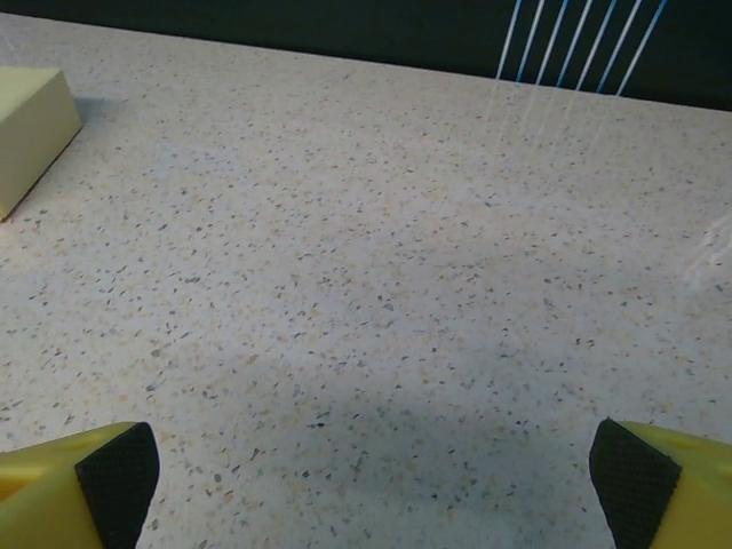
sensor-to-point at column 184, row 21 distance: 0.420m.
the point at column 345, row 296 depth (from camera): 0.229m.
the point at column 485, row 329 range from camera: 0.220m.
the point at column 705, row 524 depth (from camera): 0.064m.
